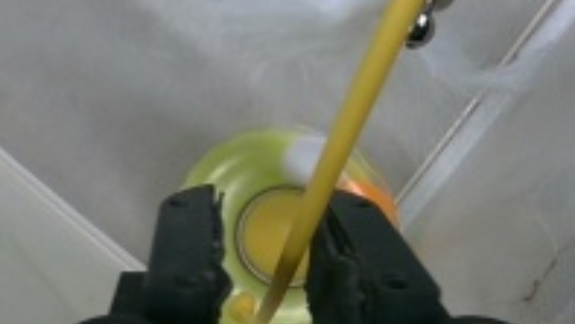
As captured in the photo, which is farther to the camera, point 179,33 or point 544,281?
point 179,33

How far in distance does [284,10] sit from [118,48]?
0.077 meters

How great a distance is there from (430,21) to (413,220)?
0.087m

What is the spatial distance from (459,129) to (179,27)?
0.132m

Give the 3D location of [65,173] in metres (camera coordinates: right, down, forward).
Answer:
(-0.102, 0.005, 0.281)

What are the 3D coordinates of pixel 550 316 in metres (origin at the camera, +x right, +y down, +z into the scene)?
(0.055, 0.033, 0.140)

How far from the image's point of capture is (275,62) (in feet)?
0.946

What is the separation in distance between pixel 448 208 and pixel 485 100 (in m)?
0.061

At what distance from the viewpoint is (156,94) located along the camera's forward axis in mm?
285

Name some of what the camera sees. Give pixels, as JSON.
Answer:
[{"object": "small metal bell", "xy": [424, 21]}, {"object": "thin yellow stick", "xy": [386, 48]}, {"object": "yellow-green round toy", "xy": [278, 234]}]

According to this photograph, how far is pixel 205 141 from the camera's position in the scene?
0.285 metres

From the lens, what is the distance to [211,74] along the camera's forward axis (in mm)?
287

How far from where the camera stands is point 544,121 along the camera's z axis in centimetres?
23.4

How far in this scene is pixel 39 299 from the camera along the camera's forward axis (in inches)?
6.64

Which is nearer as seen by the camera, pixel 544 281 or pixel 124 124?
pixel 544 281

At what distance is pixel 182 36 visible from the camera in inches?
11.30

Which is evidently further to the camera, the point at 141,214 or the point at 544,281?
the point at 141,214

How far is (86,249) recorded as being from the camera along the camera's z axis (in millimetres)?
264
